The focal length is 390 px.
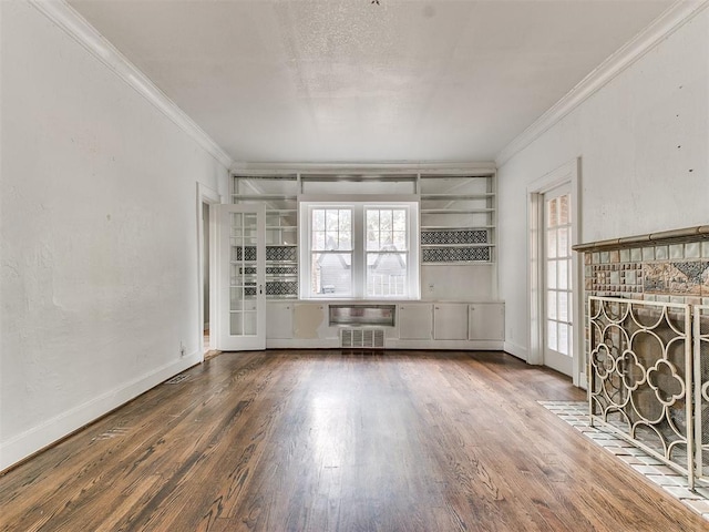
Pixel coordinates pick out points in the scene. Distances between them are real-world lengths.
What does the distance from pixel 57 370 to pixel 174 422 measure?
81 cm

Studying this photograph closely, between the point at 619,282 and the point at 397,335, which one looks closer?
the point at 619,282

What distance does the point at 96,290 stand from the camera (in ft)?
9.13

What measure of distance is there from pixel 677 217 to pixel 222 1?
3.14 meters

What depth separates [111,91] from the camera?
2.99 meters

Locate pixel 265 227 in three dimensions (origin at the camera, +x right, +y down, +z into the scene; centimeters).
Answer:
(-125, -54, 543)

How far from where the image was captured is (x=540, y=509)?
1714mm

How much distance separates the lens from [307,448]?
2.31m

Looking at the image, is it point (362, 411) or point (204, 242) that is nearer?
point (362, 411)

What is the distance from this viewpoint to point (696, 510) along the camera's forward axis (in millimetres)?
1688

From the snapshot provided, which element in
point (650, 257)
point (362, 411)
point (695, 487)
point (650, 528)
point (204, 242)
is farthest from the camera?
point (204, 242)

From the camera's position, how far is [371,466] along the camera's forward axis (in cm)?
210

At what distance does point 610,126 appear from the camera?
3135 mm

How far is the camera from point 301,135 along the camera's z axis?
183 inches

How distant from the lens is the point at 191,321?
4379 mm

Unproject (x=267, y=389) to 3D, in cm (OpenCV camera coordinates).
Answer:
(-80, 113, 354)

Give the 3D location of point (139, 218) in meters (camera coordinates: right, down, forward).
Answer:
(-1.87, -0.41, 3.36)

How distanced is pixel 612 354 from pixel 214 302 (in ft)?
15.1

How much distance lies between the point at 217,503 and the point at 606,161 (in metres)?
3.64

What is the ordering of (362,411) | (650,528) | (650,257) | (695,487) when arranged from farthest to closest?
(362,411)
(650,257)
(695,487)
(650,528)

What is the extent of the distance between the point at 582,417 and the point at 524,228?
254 centimetres

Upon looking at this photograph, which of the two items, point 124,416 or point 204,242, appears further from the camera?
point 204,242

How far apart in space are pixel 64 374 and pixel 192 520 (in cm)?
148
